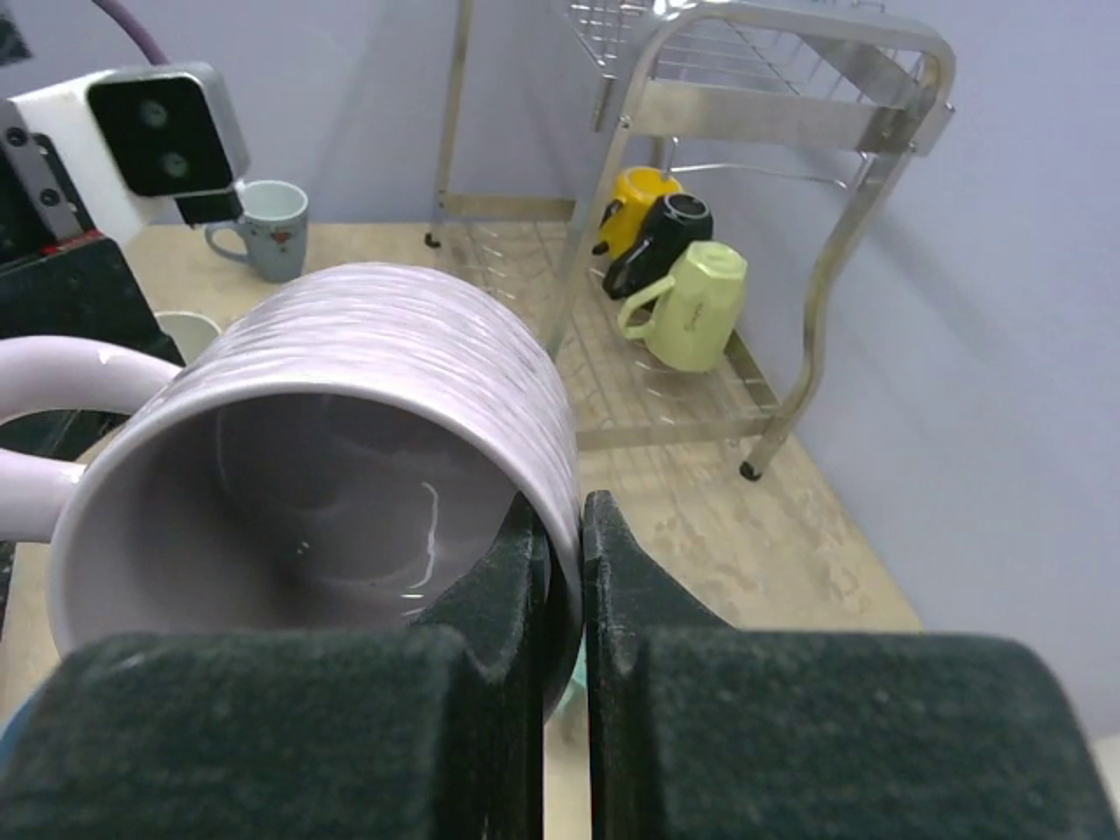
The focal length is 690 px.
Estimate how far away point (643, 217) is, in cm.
75.6
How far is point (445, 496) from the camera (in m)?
0.182
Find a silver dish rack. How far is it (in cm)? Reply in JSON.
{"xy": [807, 77], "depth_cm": 63.9}
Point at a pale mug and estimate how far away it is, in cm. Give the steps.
Location: (702, 293)
Edges: (656, 355), (728, 247)
Size in the image = sqrt((728 - 656)^2 + (355 - 247)^2) = 130 px
Real size ≈ 12.5 cm
Distance from the camera = focal length * real size / size in the image = 690 * 12.5 / 130 = 66.3 cm
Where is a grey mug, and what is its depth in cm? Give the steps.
Location: (270, 226)
Edges: (247, 263), (289, 184)
Size in the image = sqrt((289 - 247)^2 + (263 - 184)^2) = 89 px
Real size ≈ 9.3 cm
Distance from the camera = focal length * real size / size in the image = 690 * 9.3 / 89 = 72.1 cm
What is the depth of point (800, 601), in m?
0.609
